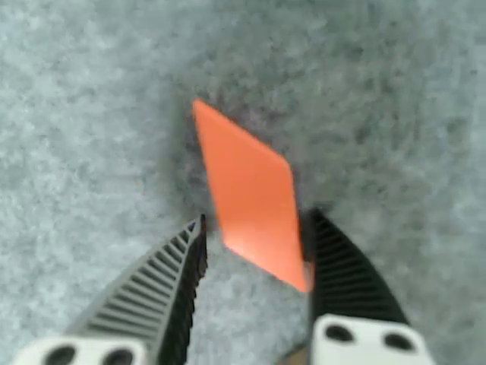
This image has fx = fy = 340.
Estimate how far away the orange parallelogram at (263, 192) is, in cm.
11.8
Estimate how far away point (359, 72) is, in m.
0.10
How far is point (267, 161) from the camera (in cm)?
11.0
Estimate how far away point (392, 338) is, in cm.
7.5
